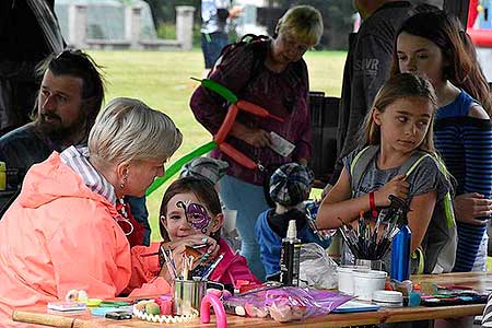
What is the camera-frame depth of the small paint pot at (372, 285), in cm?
525.1
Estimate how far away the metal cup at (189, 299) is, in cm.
471.5
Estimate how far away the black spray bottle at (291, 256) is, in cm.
526.6
